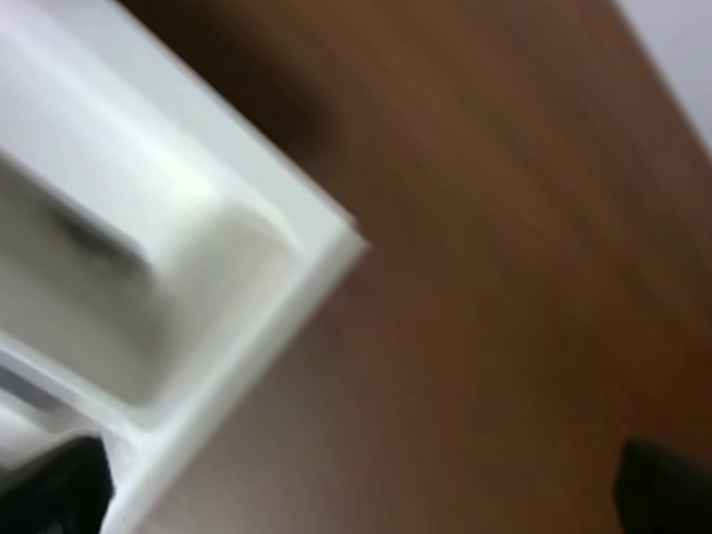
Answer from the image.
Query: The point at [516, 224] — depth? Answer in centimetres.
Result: about 31.2 centimetres
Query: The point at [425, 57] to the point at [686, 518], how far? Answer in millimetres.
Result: about 247 millimetres
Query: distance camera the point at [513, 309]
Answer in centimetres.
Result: about 32.2 centimetres
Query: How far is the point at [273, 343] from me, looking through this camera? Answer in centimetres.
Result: about 27.1 centimetres
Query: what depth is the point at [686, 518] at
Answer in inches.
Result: about 2.9 inches
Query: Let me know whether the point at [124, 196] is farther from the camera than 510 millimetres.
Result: no
